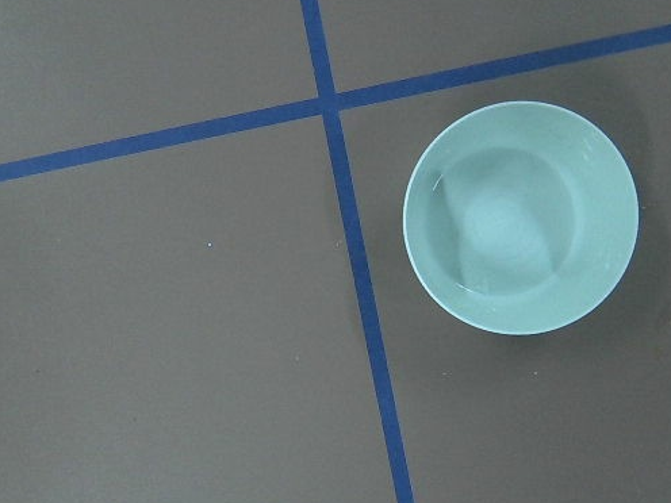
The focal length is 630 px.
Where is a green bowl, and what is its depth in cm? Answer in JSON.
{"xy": [518, 219], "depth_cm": 36.4}
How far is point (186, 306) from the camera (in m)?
0.379
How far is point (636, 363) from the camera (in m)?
0.370
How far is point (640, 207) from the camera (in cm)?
36.4
